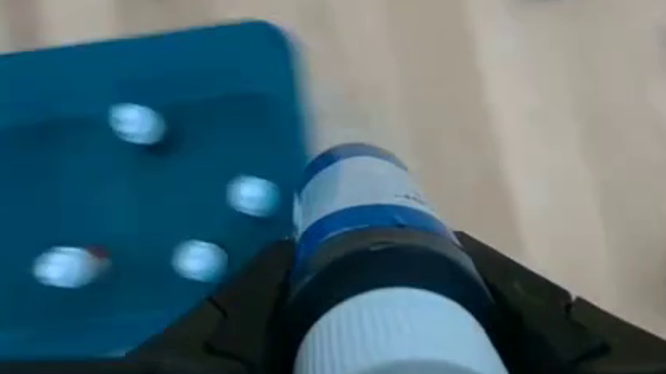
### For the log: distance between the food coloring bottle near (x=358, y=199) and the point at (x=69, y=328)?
around 21.9 centimetres

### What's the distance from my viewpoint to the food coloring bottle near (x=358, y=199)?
around 9.6 centimetres

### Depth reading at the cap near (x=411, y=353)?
around 6.0 centimetres

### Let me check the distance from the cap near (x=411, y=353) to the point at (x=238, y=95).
around 23.4 centimetres

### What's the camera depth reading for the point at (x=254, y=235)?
around 26.6 centimetres

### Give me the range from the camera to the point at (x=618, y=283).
around 28.3 centimetres

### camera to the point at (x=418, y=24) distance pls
around 29.1 centimetres

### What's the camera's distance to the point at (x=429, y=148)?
around 28.3 centimetres

